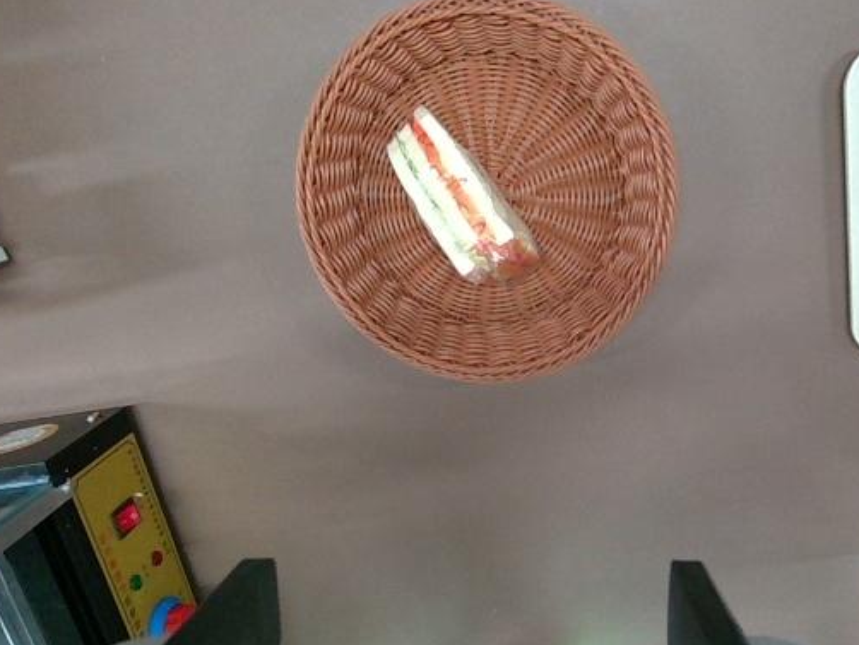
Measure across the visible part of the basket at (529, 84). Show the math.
Real size ≈ 28.9 cm
Edges: (296, 185), (676, 185)
Size in the image = 676 − 296 = 380 px
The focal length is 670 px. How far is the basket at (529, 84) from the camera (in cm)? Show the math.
Distance = focal length × real size / size in the image = 670 × 28.9 / 380 = 51.0 cm
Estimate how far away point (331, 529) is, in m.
0.66
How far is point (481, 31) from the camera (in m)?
0.49
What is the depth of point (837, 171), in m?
0.56
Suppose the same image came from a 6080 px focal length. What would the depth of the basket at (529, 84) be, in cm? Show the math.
Distance = focal length × real size / size in the image = 6080 × 28.9 / 380 = 462.4 cm
